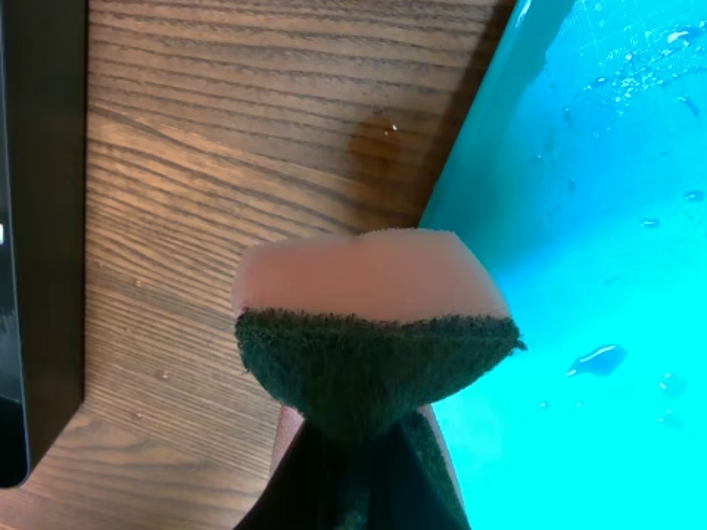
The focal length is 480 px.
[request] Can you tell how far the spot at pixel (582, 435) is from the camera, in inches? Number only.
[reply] 7.6
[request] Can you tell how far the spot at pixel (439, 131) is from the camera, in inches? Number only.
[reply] 6.4
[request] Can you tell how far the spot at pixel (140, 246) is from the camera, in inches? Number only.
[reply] 8.0
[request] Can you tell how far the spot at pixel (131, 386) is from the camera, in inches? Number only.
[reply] 9.3
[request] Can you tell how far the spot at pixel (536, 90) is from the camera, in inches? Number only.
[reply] 5.8
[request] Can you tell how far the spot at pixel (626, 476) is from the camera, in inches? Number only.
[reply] 7.8
